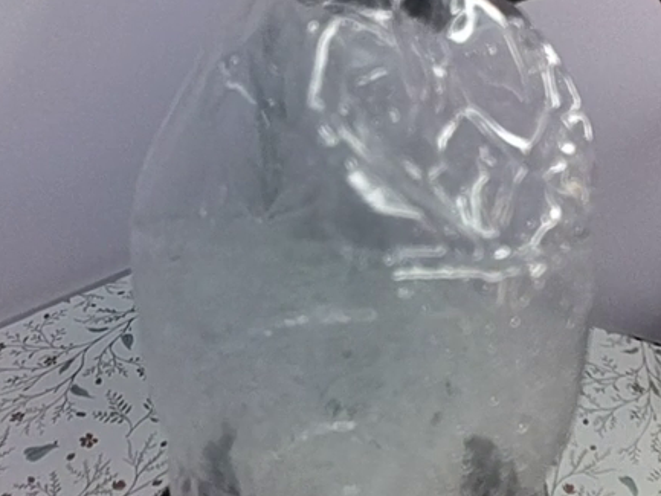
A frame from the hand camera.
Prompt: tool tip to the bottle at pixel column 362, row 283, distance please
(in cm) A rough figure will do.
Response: 6

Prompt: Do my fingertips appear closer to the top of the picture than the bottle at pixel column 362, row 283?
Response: no

